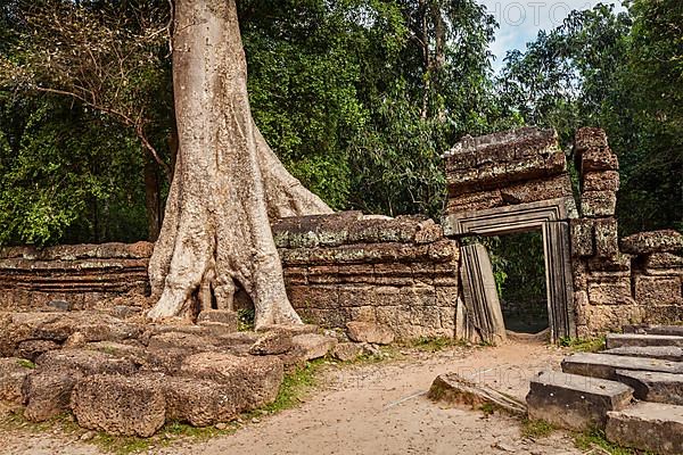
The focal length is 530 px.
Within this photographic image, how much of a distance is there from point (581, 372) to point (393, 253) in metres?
2.98

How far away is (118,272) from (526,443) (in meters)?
6.13

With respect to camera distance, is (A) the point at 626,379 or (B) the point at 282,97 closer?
(A) the point at 626,379

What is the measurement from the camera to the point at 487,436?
10.0 feet

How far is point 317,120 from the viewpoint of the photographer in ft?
31.6

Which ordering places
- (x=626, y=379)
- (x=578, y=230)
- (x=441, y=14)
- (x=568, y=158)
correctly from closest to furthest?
1. (x=626, y=379)
2. (x=578, y=230)
3. (x=568, y=158)
4. (x=441, y=14)

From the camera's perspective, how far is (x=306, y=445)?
3170 mm

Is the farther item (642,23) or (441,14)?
(441,14)

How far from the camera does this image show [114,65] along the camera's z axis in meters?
8.02

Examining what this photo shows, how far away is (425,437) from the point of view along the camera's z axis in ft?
10.3

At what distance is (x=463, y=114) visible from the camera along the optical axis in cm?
1239

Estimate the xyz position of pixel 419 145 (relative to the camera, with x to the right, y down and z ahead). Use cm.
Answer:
(167, -177, 1139)

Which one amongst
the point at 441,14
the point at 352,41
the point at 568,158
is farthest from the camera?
the point at 441,14

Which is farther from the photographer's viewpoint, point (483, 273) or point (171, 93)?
point (171, 93)

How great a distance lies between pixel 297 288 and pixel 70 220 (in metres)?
3.95

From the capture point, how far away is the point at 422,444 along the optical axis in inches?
120

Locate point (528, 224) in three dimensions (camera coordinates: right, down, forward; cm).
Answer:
(211, -3, 600)

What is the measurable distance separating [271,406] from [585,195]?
4.06 meters

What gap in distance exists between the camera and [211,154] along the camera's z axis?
6.88 meters

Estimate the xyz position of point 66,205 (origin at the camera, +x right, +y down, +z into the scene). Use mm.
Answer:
(-4288, -346, 8281)

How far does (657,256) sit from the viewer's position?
5.55 m

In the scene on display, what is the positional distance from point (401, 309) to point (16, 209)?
243 inches

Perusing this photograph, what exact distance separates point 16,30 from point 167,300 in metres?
6.10
